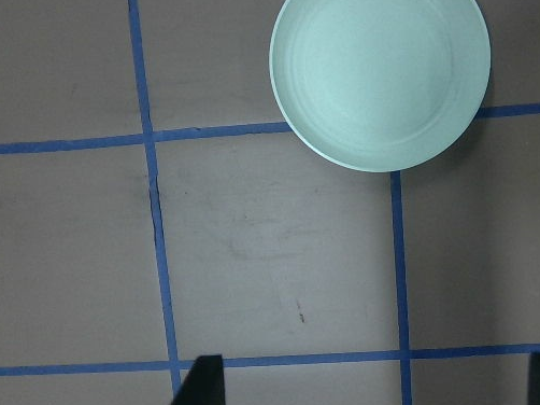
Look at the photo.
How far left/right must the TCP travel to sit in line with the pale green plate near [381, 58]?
right: 2.9 centimetres

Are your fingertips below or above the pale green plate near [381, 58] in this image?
below

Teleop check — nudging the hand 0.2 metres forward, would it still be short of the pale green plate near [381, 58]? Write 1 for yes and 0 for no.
1

